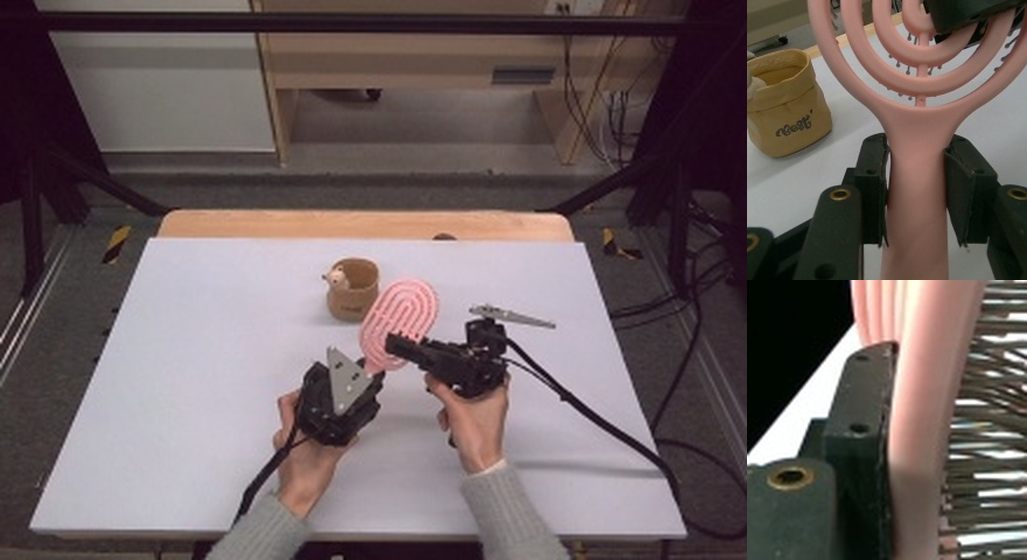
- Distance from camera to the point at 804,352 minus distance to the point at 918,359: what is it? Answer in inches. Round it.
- 52 inches
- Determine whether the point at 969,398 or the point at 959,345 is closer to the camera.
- The point at 959,345
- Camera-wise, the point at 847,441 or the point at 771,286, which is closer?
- The point at 847,441
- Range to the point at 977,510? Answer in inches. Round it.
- 3 inches
